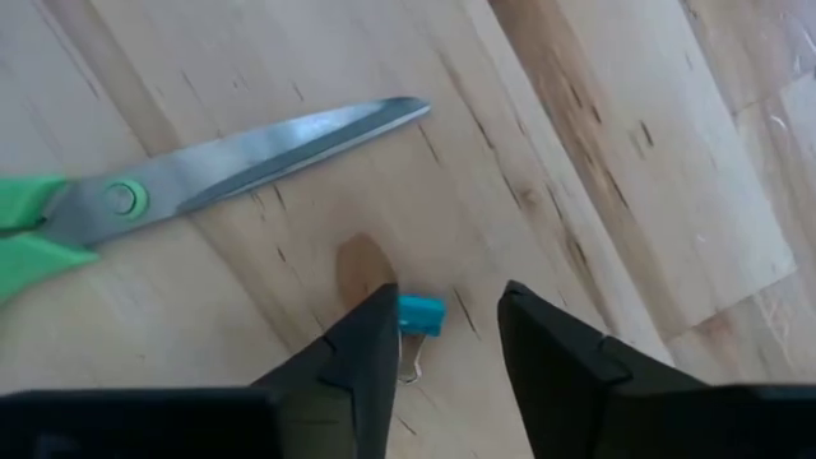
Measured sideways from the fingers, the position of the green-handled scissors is 4 inches left.
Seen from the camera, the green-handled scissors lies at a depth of 4 inches.
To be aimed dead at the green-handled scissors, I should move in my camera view up.
